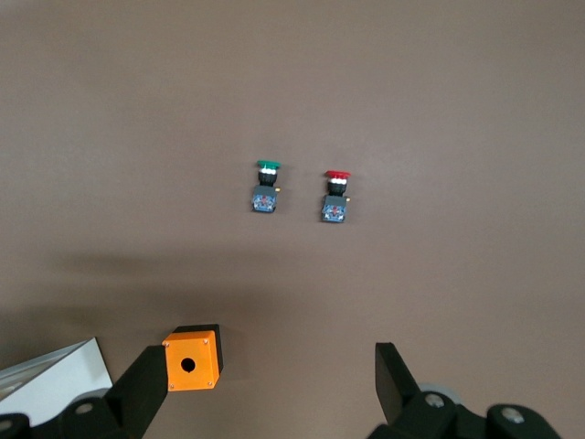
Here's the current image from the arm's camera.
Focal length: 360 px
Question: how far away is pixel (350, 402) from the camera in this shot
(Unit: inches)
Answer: 23.2

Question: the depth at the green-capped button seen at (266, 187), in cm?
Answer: 54.2

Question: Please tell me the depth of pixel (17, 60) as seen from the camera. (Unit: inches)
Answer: 22.3

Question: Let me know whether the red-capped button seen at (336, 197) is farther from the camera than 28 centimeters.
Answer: yes

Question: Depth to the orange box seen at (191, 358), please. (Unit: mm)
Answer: 533

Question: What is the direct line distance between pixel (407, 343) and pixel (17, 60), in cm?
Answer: 78.2

